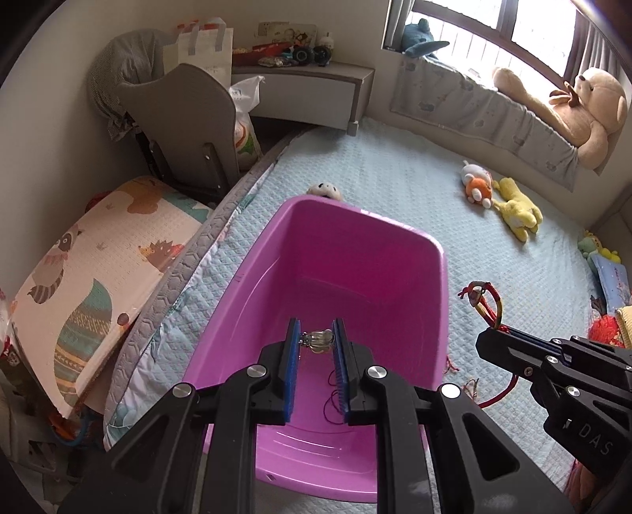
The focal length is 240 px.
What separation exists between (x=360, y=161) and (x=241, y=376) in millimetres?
804

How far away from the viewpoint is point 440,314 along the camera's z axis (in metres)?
0.267

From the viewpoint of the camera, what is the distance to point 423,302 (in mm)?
326

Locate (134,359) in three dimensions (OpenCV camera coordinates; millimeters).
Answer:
(-364, 191, 357)

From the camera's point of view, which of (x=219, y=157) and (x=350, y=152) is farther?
(x=350, y=152)

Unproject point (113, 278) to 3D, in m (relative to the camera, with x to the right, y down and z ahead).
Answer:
(-0.466, 0.031, 0.415)

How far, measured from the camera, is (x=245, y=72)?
0.641 meters

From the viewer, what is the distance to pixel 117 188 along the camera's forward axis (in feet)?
1.843

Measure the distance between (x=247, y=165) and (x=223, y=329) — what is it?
680 millimetres

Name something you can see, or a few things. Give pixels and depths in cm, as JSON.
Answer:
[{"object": "pink plastic bin", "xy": [441, 277], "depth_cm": 29.9}, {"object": "small silver pendant", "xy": [317, 340], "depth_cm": 12.1}]

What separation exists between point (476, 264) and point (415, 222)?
0.213m

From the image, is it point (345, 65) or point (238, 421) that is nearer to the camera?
point (238, 421)

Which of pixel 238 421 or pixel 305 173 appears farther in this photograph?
pixel 305 173

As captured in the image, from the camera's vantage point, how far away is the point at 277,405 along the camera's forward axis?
0.068 meters

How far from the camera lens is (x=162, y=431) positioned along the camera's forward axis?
5.1 cm

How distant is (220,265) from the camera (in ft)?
1.553

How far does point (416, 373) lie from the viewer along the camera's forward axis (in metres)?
0.263

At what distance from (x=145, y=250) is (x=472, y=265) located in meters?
0.846
